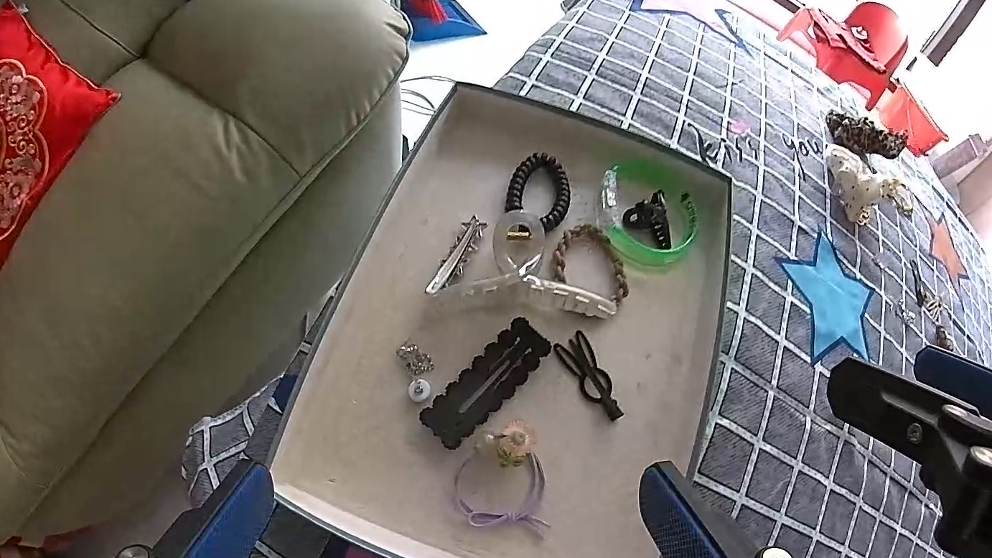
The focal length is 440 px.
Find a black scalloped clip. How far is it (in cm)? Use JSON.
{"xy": [508, 359], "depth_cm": 24.7}
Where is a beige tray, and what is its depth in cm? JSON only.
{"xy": [357, 462], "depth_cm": 23.8}
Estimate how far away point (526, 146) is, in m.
0.296
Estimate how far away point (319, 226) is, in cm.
59.2
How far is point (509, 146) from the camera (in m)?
0.297
